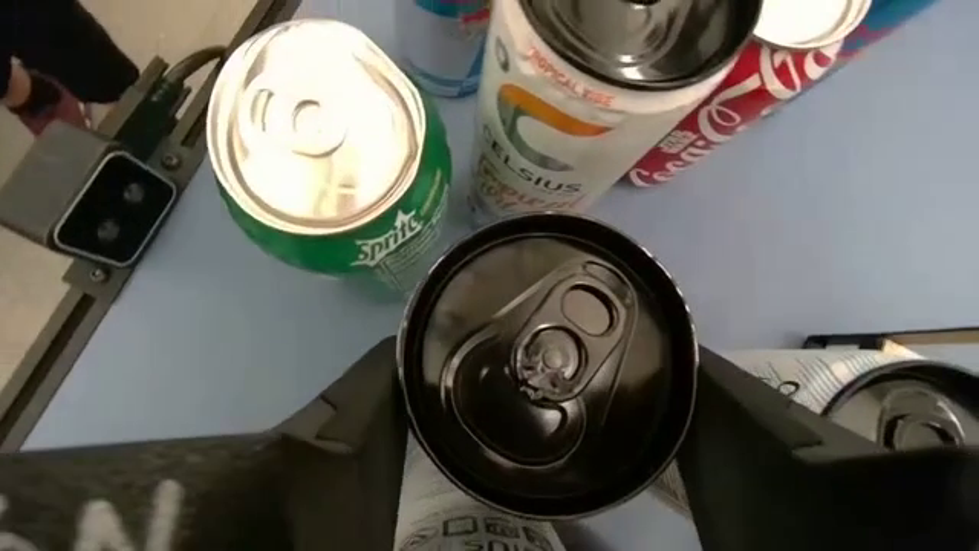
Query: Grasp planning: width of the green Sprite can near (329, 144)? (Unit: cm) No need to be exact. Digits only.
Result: 6
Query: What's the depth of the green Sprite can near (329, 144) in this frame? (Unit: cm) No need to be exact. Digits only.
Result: 12
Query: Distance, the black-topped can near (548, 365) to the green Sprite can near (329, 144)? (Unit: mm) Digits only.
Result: 74
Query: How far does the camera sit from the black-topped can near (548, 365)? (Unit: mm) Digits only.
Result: 90
